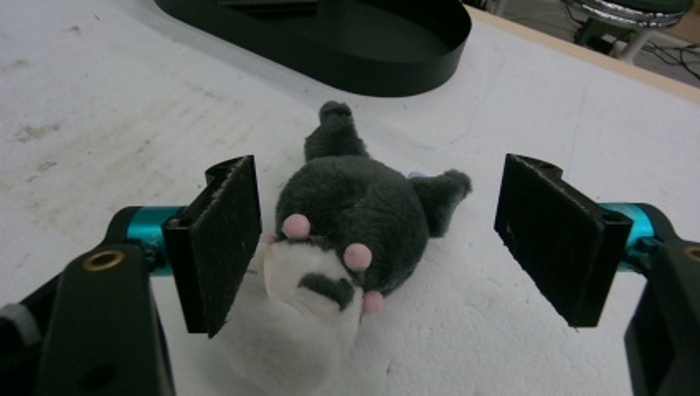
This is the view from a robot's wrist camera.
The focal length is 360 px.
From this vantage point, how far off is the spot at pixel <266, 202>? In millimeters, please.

197 millimeters.

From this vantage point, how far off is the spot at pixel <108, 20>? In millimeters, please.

287 millimeters.

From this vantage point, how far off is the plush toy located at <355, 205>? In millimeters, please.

137 millimeters.

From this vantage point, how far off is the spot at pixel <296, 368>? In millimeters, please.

118 millimeters.

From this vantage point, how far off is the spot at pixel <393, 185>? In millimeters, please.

148 millimeters.

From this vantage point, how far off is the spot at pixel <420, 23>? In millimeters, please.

331 millimeters.

